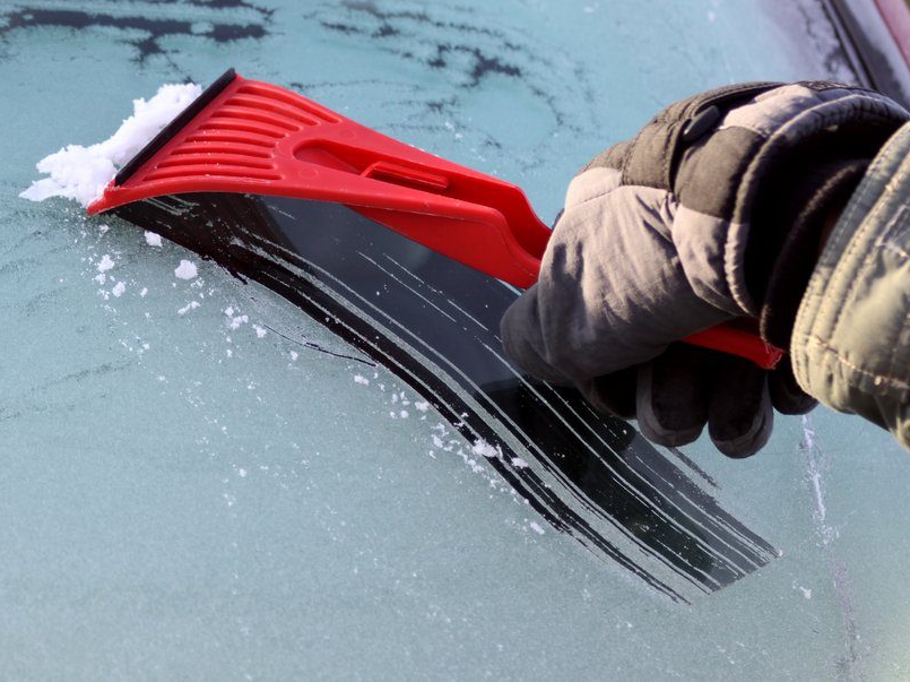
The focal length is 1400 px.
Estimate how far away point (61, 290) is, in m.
0.46
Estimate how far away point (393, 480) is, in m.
0.44
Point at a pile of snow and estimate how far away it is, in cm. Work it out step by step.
Position in the image: (109, 154)
Endpoints: (36, 201), (197, 86)
Span in pixels = √((197 - 36)² + (201 - 86)²) = 198 px
Actual span ≈ 7.0 cm
Depth = focal length × actual span / span in pixels = 1400 × 7.0 / 198 = 49.5 cm
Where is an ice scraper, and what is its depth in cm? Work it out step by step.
Position in the image: (360, 182)
Endpoints: (167, 126), (778, 352)
Span in pixels = √((778 - 167)² + (352 - 126)²) = 651 px
Actual span ≈ 22.1 cm
Depth = focal length × actual span / span in pixels = 1400 × 22.1 / 651 = 47.5 cm
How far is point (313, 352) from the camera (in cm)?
46.3
